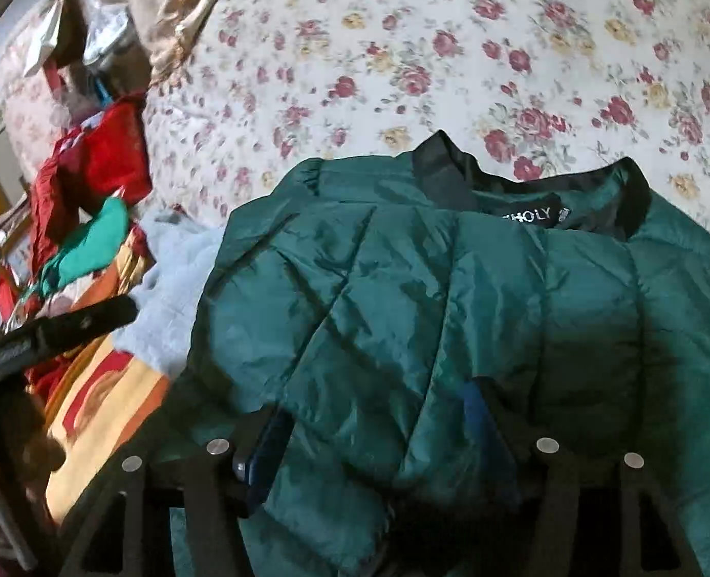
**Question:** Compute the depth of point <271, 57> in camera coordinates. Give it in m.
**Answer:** Looks like 0.317 meters.

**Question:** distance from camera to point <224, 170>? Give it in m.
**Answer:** Point <224, 170> sits about 0.415 meters away.

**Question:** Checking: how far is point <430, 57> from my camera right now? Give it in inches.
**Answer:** Roughly 8.6 inches from the viewpoint.

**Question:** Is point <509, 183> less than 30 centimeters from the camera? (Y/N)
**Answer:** Y

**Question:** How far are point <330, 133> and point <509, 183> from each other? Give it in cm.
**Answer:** Looks like 18.4 centimeters.

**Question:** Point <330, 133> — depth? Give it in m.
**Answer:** Somewhere near 0.294 meters.

